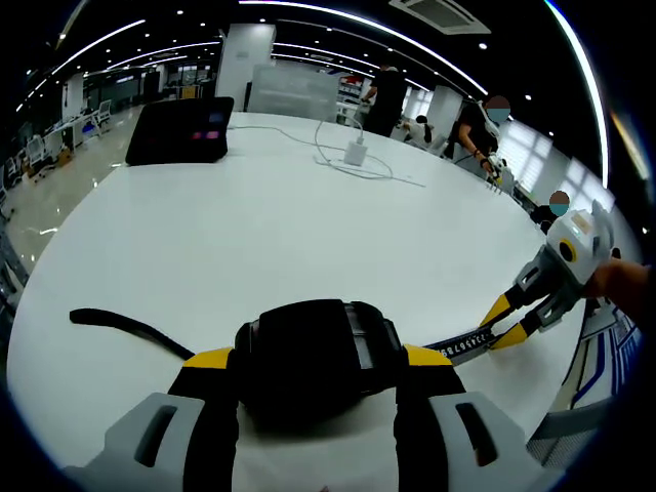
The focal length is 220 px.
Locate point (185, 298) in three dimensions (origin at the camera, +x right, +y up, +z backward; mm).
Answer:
(-118, -43, -157)

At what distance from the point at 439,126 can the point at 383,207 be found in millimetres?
6086

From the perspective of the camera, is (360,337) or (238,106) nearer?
(360,337)

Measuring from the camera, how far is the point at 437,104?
4349 millimetres

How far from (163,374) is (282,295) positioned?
124 millimetres

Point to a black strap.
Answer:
(128, 326)

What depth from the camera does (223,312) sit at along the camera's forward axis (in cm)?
16.0

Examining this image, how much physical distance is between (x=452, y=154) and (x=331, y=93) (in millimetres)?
991

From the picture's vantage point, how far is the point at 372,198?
37.7 cm

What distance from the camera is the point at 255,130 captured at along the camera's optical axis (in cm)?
57.0

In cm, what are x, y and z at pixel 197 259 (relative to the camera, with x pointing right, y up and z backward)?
(-12.3, -1.1, -19.0)

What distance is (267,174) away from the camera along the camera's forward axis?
352 millimetres

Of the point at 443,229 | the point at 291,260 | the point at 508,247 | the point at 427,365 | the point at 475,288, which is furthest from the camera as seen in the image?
the point at 508,247

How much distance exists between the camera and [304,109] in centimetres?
90.3

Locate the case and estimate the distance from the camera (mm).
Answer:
(314,355), 73 mm

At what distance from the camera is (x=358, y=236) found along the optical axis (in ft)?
0.917

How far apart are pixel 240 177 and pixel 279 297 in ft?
0.770

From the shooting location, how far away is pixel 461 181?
2.600 ft

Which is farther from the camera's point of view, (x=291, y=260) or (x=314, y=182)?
(x=314, y=182)
